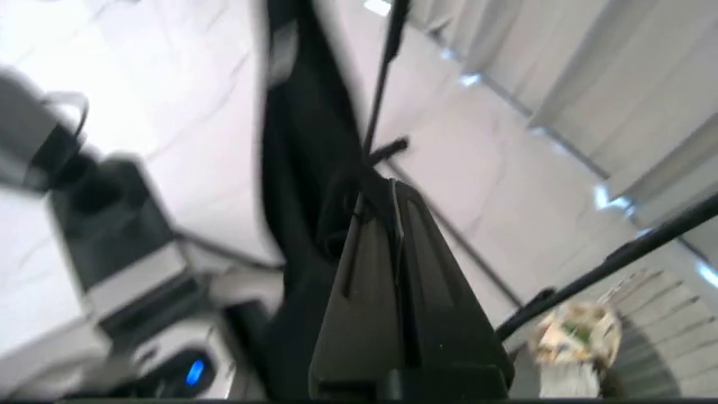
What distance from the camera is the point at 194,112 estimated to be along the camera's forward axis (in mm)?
1364

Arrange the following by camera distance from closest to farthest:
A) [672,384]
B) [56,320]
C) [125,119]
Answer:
1. [672,384]
2. [56,320]
3. [125,119]

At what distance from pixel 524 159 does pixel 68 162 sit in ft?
4.749

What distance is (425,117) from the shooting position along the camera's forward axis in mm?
1528

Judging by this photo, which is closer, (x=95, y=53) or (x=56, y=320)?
(x=56, y=320)

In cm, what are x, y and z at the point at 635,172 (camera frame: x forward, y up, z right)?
(129.1, 11.0, 100.4)

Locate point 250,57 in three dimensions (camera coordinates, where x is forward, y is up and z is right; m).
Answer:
(1.577, 0.633, -0.463)

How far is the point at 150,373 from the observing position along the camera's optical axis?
1.558ft

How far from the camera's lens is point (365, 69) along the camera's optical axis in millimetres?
1660

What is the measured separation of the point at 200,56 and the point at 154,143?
0.490m

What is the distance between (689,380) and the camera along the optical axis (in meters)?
0.702

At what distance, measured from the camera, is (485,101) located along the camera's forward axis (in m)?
1.625

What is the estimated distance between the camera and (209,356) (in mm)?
495

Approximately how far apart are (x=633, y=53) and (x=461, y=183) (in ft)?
2.287

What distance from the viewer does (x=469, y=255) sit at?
1184 mm

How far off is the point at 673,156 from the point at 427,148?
812 millimetres

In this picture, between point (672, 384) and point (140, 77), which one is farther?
point (140, 77)

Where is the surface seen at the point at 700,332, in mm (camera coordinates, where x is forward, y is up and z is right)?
(680, -247, 654)

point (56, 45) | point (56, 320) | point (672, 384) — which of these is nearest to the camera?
point (672, 384)

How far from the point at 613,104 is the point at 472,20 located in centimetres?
68.9

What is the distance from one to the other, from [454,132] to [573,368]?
106.6 centimetres

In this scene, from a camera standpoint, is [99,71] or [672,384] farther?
[99,71]

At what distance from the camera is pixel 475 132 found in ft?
4.951
